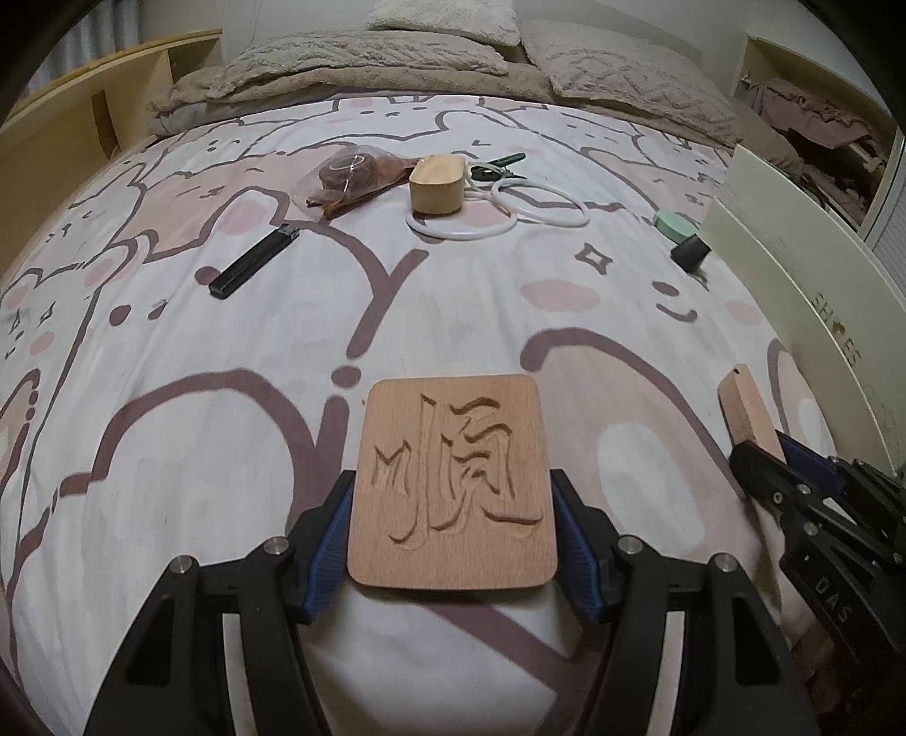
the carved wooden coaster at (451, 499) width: 60 millimetres
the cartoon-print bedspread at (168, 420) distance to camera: 124 millimetres
